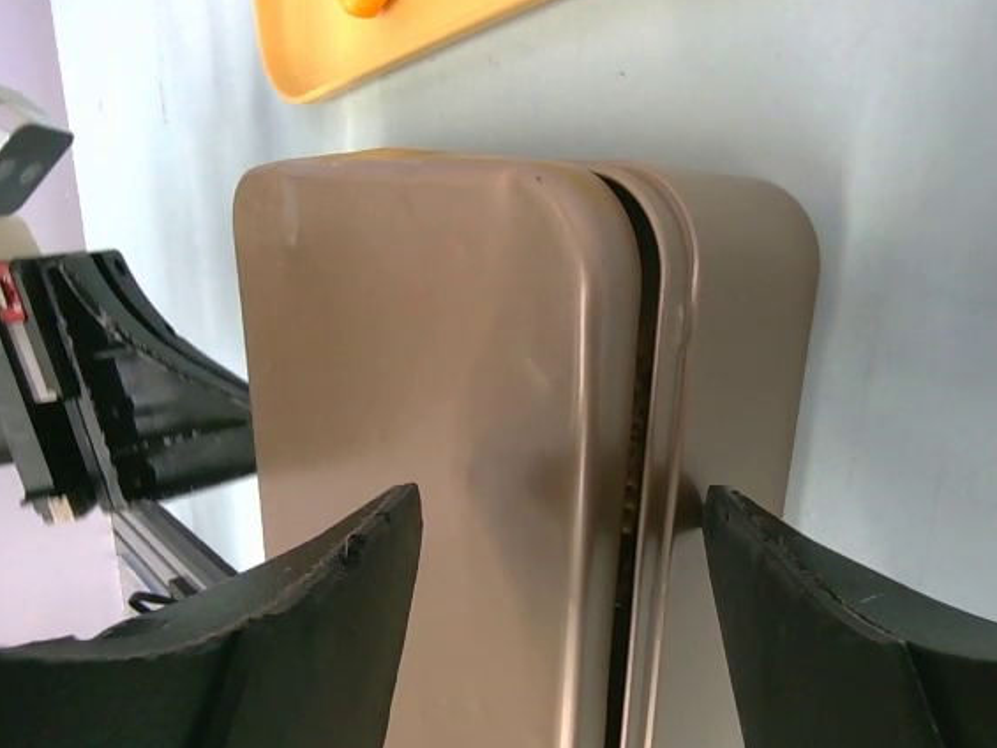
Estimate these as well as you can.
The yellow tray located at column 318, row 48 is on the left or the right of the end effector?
Left.

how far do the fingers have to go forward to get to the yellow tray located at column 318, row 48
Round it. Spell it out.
Nine inches.

